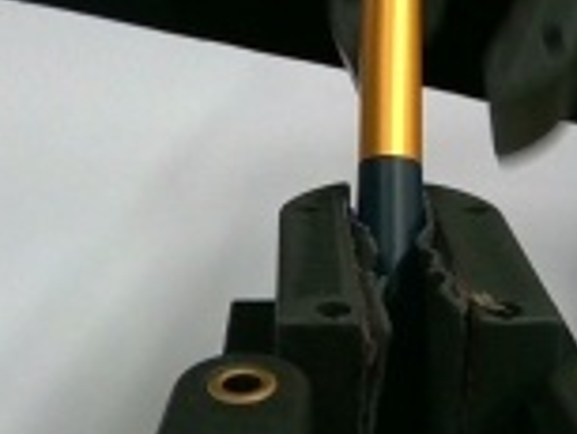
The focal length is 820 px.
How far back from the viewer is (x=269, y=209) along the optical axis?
1.280ft

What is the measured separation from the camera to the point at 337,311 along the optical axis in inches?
3.25

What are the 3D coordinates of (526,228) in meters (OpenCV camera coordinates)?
(0.117, 0.006, 0.402)

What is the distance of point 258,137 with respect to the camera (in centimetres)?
44.5

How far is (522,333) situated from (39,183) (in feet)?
1.108

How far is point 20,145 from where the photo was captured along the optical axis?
411mm

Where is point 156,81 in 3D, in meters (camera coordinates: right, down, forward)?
(-0.077, -0.080, 0.485)

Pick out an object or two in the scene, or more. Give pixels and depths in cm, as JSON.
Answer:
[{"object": "gold-and-dark pen", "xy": [394, 20], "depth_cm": 11.7}]

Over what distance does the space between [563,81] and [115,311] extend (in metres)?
0.234

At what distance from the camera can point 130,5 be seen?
1.313m

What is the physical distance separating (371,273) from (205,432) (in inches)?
1.42

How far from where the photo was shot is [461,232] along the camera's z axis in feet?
0.320

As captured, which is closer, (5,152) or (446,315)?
(446,315)

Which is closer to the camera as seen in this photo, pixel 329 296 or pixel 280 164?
pixel 329 296

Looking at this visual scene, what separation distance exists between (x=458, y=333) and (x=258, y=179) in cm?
33.4

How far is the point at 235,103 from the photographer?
0.474 metres

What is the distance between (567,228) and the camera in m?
0.407

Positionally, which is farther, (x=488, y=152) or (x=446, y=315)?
(x=488, y=152)
